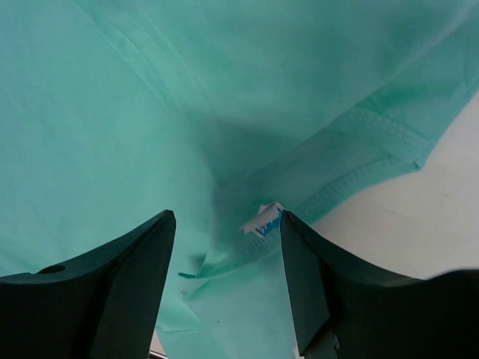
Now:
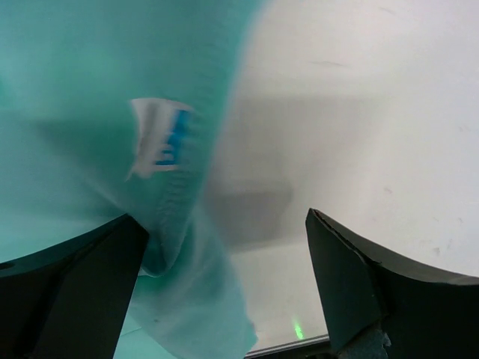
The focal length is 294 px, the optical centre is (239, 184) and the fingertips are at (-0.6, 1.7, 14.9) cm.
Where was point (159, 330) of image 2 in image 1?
[219, 331]
